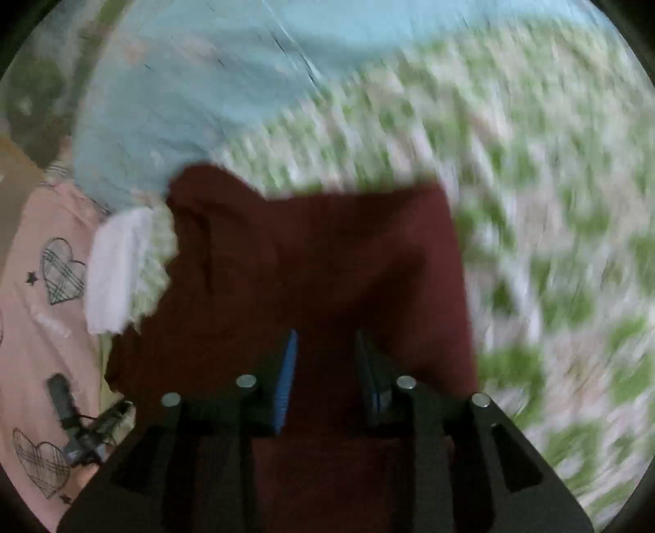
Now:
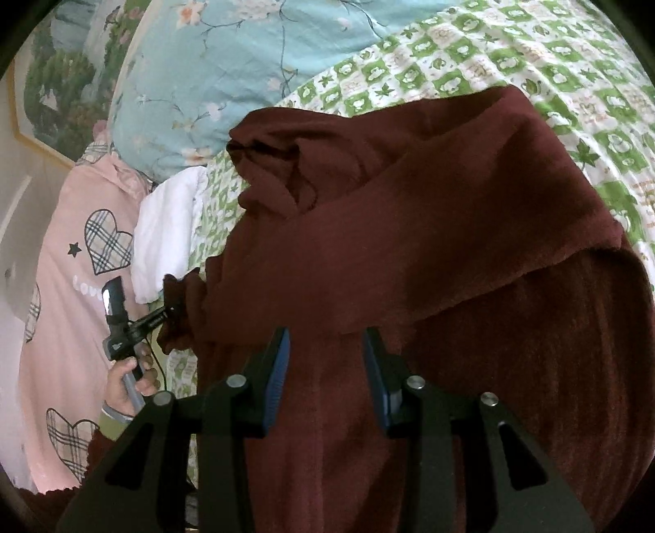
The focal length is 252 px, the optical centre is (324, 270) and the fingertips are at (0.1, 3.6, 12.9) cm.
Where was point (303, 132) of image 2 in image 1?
[220, 209]
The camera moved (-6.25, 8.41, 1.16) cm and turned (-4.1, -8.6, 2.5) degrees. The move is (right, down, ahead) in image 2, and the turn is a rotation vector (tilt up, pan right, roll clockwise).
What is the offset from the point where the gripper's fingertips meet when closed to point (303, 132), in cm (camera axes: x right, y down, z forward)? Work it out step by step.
Match in image 1: (220, 209)
Lens distortion: too large to triangulate
Depth ≈ 28.9 cm
Right of the camera ≈ -2.7 cm
Down from the camera ≈ -17.7 cm
Offset = (right, down, depth) − fingertips = (-2.7, -17.7, 28.9) − (0.1, 3.6, 12.9) = (-2.8, -21.3, 16.0) cm
Between the fingers? no
